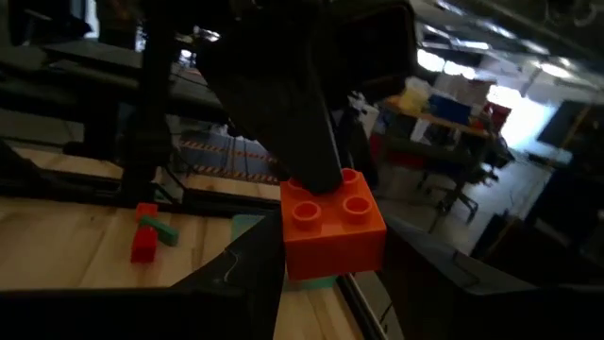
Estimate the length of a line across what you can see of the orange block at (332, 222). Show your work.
Actual size ~ 3.1 cm
Opposite edges: (282, 229), (382, 216)
Size in the image = sqrt((382 - 282)**2 + (229 - 216)**2) = 101 px
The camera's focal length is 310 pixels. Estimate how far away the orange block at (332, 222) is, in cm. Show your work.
Depth = focal length * actual size / size in the image = 310 * 3.1 / 101 = 9.5 cm
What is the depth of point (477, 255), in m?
2.227
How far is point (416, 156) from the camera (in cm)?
343.7
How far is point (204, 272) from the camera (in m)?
0.064
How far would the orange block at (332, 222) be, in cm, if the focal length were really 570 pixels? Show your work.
Depth = focal length * actual size / size in the image = 570 * 3.1 / 101 = 17.5 cm
